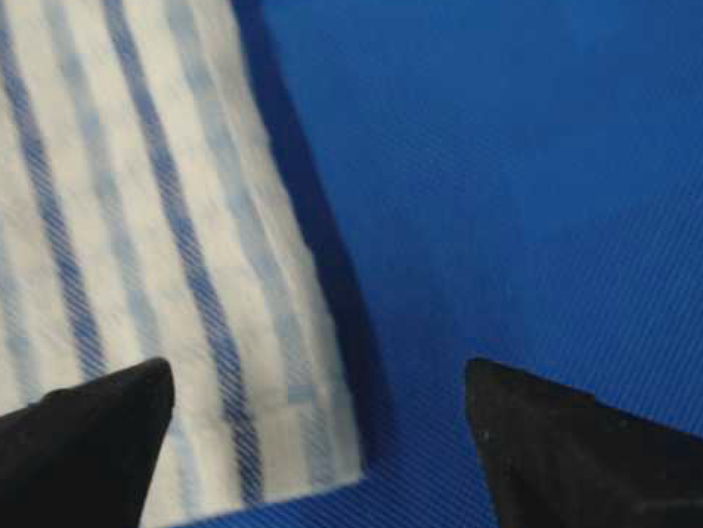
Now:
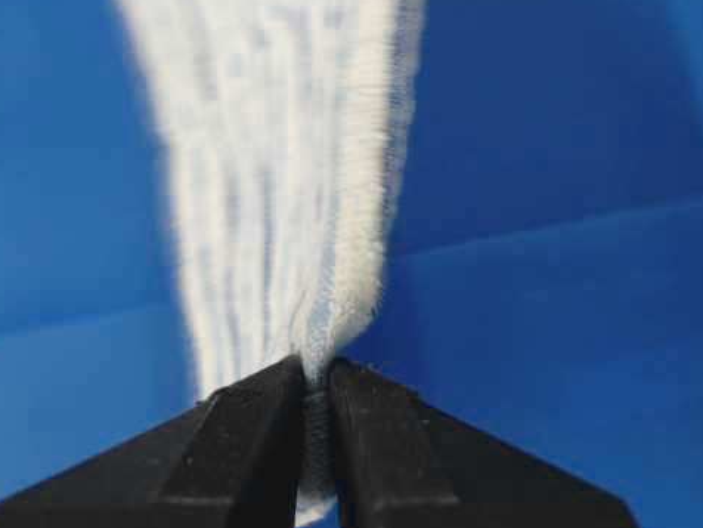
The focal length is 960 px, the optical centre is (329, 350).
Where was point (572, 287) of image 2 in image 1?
[509, 36]
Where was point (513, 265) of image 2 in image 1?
[423, 12]
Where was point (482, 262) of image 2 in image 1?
[378, 12]
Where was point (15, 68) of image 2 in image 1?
out of view
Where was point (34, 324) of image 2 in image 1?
out of view
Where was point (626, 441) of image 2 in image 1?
[600, 249]
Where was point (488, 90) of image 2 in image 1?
out of view
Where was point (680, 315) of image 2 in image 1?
[665, 63]
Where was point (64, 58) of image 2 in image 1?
out of view
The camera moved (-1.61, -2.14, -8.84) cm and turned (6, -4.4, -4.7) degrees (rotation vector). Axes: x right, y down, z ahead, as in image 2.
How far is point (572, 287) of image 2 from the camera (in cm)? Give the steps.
Same point in image 1: (509, 36)
Lens distortion: small
With the camera's turn undone = (509, 36) rotated by (-6, 4.4, 4.7) degrees = (602, 158)
Parallax in y = 158 - 287 = -129 px
Pixels from centre = 158 - 350 = -192 px
Depth = (focal length * move down - pixels from centre * move ahead) / parallax = (960 * (-2.14) - (-192) * (-8.84)) / (-129) = (-2054.4 - 1697.28) / (-129) = -3751.68 / (-129) = 29.1 cm
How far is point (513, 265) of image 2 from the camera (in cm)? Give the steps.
Same point in image 1: (423, 12)
Lens distortion: small
With the camera's turn undone = (423, 12) rotated by (-6, 4.4, 4.7) degrees = (517, 130)
Parallax in y = 130 - 265 = -135 px
Pixels from centre = 130 - 350 = -220 px
Depth = (focal length * move down - pixels from centre * move ahead) / parallax = (960 * (-2.14) - (-220) * (-8.84)) / (-135) = (-2054.4 - 1944.8) / (-135) = -3999.2 / (-135) = 29.6 cm
